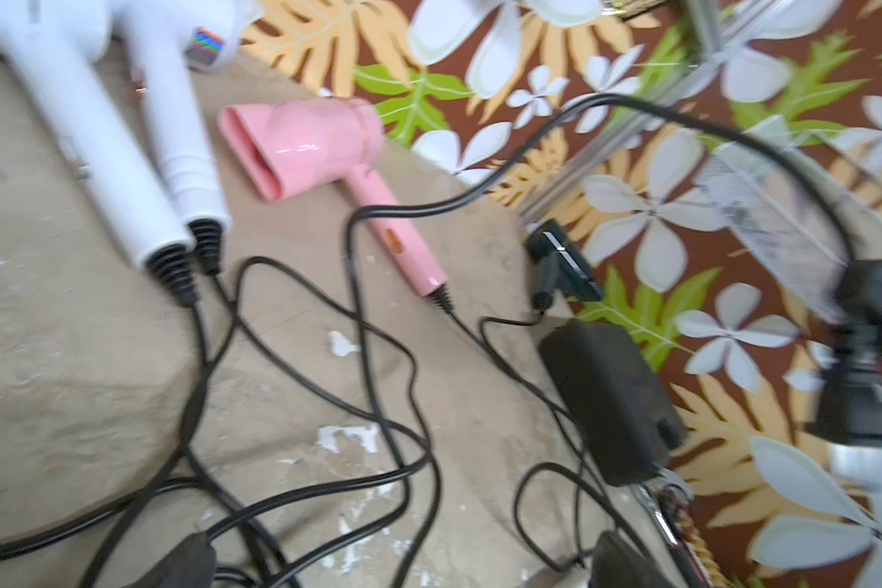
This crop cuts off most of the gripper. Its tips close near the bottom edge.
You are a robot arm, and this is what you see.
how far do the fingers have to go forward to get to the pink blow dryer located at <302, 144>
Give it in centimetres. around 28.1 cm
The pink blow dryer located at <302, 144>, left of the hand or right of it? left
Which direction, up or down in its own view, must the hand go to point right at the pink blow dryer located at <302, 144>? up
